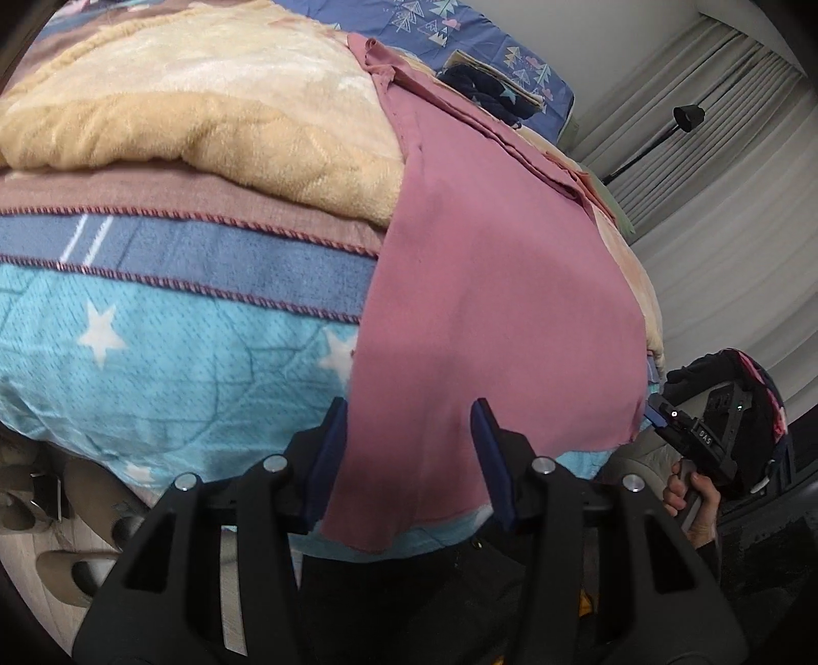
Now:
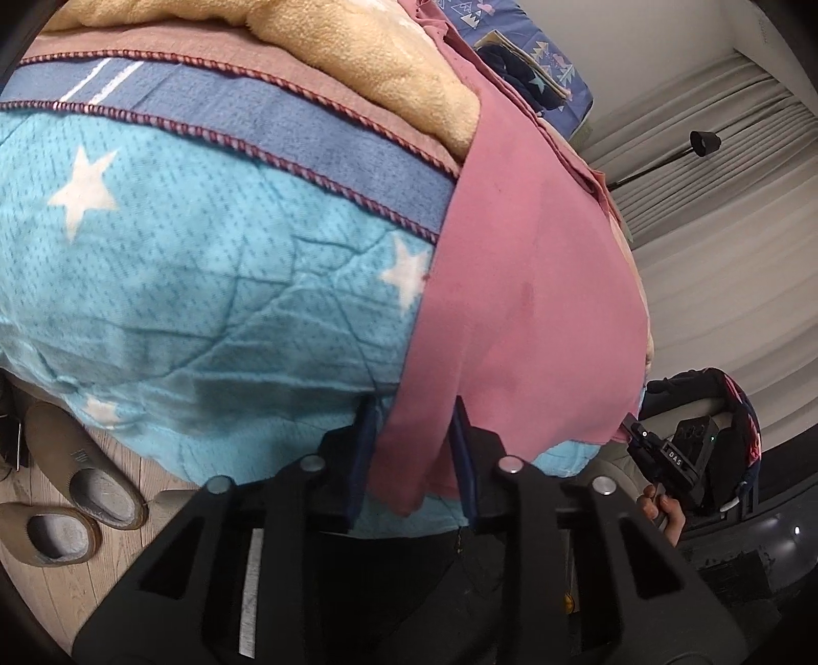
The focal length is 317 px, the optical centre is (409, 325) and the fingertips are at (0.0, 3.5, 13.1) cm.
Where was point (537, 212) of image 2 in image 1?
[468, 266]
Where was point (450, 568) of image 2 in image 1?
[446, 582]
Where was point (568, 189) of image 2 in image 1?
[517, 223]
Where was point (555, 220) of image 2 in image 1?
[495, 266]
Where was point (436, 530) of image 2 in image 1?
[423, 548]
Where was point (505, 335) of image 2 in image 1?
[447, 385]
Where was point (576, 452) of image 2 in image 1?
[582, 462]
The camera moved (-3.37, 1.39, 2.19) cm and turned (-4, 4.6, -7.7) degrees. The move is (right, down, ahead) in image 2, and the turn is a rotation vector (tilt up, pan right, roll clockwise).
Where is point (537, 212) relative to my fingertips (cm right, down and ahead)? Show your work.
Same point in image 1: (468, 266)
Lens distortion: too large to triangulate
Depth by eye ≈ 11.9 cm
Right of the camera ≈ 5.4 cm
Down from the camera ≈ -4.7 cm
Offset = (right, down, depth) - fingertips = (5.4, -4.7, 11.9) - (0.0, 3.5, 13.1) = (5.4, -8.2, -1.2) cm
Would closing now pinch that exact spot? no
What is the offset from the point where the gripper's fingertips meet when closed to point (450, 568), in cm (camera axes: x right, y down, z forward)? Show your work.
Same point in image 1: (446, 582)
Lens distortion: too large to triangulate
Depth by eye ≈ 15.0 cm
Right of the camera ≈ 2.5 cm
Down from the camera ≈ 14.9 cm
Offset = (right, down, depth) - fingertips = (2.5, 14.9, 15.0) - (0.0, 3.5, 13.1) = (2.5, 11.4, 1.9) cm
Would closing now pinch that exact spot? no
